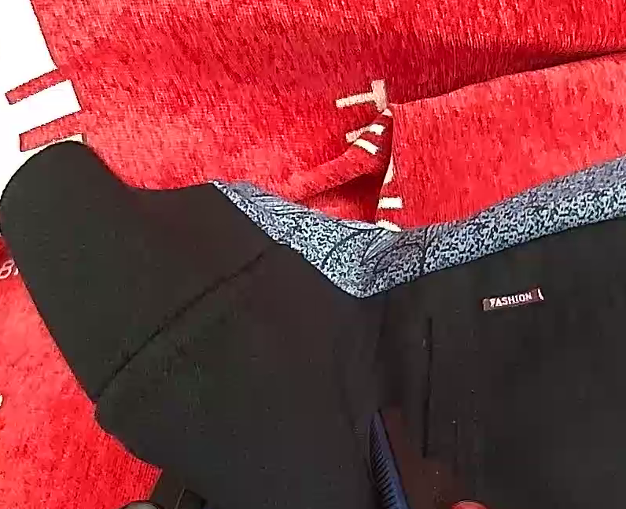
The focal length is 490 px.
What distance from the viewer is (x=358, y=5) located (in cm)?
27.2

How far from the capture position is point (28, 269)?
8.1 cm

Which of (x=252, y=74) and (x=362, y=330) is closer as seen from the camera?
(x=362, y=330)

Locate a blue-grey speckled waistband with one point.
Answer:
[576,204]

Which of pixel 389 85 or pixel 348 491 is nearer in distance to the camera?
pixel 348 491

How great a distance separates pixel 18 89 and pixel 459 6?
1.044 ft

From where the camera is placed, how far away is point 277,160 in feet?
1.07

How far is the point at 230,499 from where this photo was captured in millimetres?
81

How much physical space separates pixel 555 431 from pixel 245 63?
0.27 meters

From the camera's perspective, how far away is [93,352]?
0.265ft

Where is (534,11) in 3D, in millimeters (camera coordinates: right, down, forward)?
(140, -156, 257)

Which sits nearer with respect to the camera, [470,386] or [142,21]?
[470,386]

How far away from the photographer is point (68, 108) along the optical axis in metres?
0.31

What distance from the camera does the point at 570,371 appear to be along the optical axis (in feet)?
0.50

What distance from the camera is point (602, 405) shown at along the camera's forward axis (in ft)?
0.46

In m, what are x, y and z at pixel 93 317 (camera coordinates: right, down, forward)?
(-0.040, 0.011, 0.082)

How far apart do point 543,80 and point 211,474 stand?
0.28 meters

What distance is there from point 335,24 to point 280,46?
0.04 metres
